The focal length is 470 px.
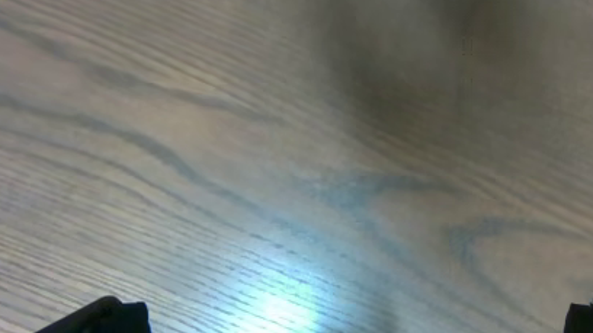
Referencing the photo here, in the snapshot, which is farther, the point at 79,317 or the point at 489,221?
the point at 489,221

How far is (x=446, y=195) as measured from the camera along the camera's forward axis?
1.126 ft

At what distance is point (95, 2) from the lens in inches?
15.31

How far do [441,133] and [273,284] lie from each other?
16.8 centimetres

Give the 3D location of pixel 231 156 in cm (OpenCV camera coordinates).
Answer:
(-4.7, -0.8, 36.5)

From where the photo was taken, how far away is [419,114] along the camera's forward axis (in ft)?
1.15

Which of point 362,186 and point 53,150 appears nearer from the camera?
point 362,186

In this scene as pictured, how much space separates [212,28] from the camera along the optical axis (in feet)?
1.23

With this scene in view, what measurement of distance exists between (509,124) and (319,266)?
0.589 feet

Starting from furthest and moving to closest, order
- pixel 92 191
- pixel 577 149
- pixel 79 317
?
1. pixel 92 191
2. pixel 577 149
3. pixel 79 317

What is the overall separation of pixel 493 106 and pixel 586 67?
0.265 feet

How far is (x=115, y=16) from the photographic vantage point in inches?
15.19

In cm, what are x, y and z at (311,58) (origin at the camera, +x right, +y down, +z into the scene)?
(1.3, -8.3, 36.4)

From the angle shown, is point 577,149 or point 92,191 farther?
point 92,191

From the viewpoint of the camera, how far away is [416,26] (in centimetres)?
35.7

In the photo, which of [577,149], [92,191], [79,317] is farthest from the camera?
[92,191]

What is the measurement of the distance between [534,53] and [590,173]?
4.03 inches

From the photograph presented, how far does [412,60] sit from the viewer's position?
355 millimetres

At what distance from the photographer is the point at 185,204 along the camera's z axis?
36.7 cm

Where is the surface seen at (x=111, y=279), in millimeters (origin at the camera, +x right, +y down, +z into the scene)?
(-134, 83, 369)

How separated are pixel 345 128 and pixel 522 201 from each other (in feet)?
0.47

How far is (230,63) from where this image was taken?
0.37 m

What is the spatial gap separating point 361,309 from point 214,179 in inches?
5.71
